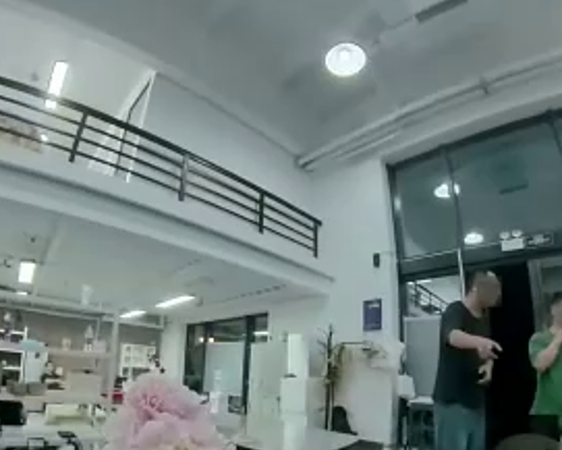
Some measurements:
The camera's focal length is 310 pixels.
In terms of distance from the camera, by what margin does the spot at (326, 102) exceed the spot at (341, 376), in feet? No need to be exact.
4 feet
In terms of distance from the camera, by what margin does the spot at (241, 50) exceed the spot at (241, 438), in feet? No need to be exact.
11 feet
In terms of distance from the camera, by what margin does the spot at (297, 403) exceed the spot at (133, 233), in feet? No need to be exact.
3 feet
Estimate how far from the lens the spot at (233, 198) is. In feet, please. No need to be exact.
14 feet
